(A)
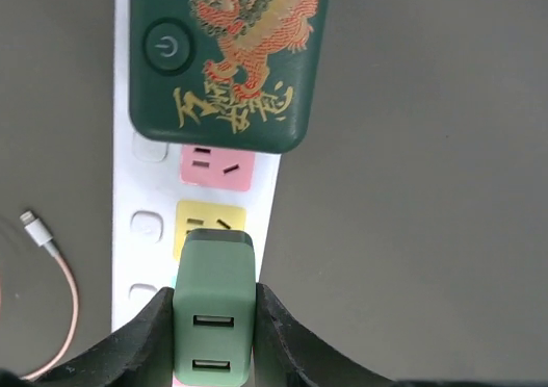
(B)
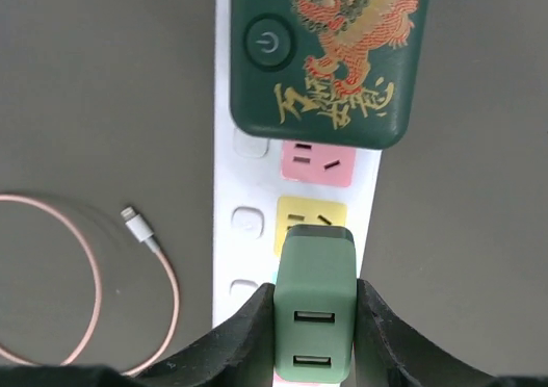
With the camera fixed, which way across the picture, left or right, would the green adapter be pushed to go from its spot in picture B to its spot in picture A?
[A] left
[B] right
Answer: [A] left
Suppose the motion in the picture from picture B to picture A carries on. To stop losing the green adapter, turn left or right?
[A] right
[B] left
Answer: [B] left
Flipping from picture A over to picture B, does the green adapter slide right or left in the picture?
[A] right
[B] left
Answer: [A] right
